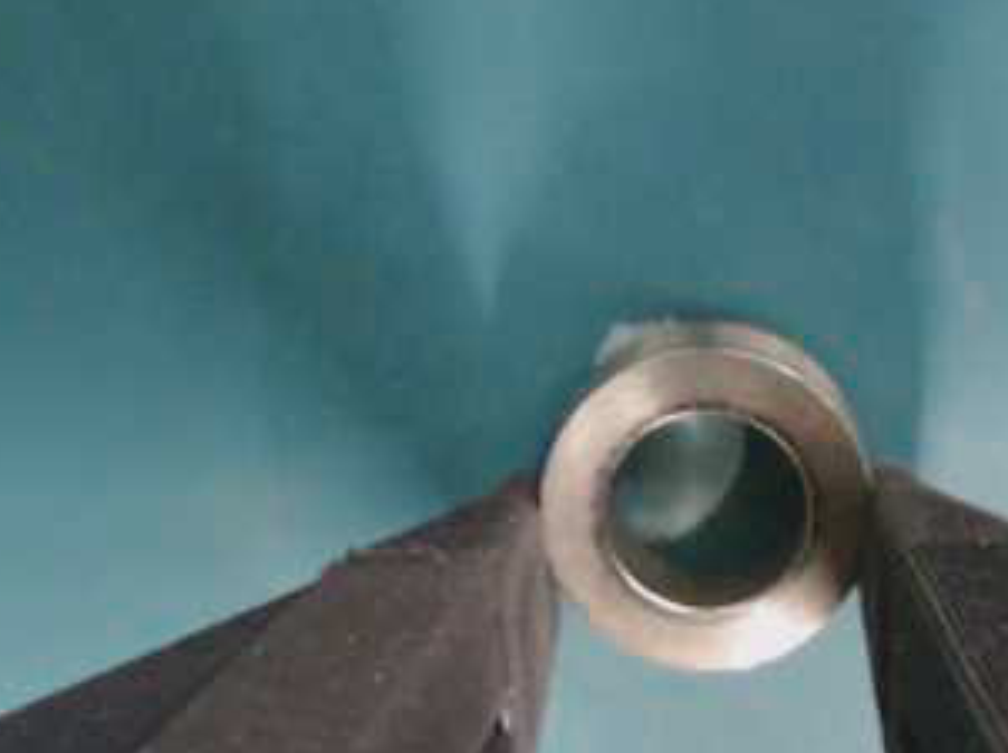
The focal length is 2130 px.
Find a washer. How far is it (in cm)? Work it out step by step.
Position in the image: (708, 617)
Edge pixels: (683, 666), (721, 323)
Size in pixels = √((721 − 683)² + (666 − 323)²) = 345 px
Physical size ≈ 2.2 cm
Distance = focal length × physical size ÷ size in pixels = 2130 × 2.2 ÷ 345 = 13.6 cm
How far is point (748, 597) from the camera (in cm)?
13.5
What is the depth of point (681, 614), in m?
0.134
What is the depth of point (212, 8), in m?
0.134
